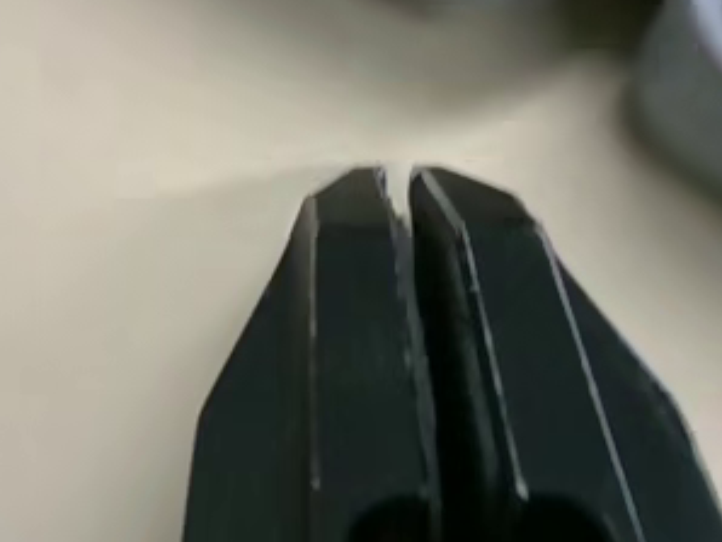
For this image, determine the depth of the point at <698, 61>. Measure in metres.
About 0.092 m from the camera.
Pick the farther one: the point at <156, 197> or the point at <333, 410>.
Looks like the point at <156, 197>.
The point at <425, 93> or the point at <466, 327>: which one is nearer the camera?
The point at <466, 327> is in front.
